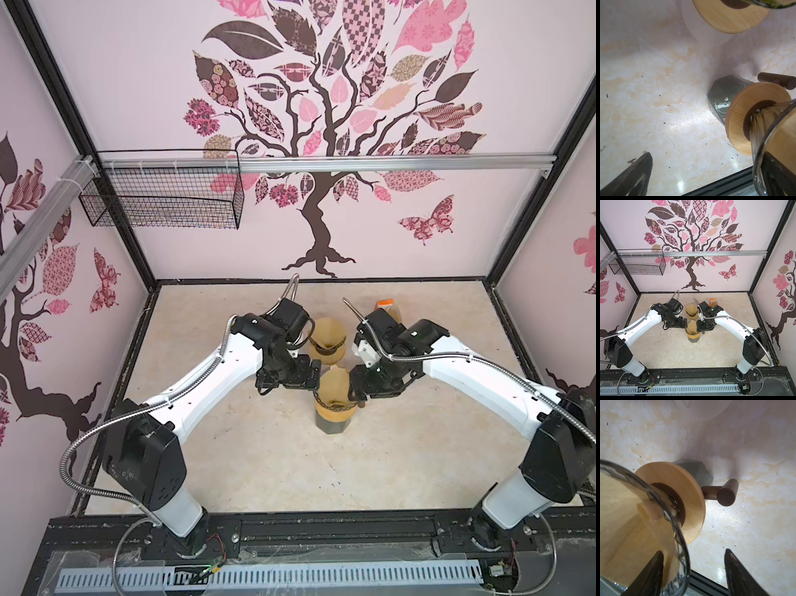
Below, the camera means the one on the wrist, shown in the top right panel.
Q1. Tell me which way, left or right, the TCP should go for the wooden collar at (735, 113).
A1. Should be right.

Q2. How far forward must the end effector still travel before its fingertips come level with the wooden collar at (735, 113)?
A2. It's 53 millimeters.

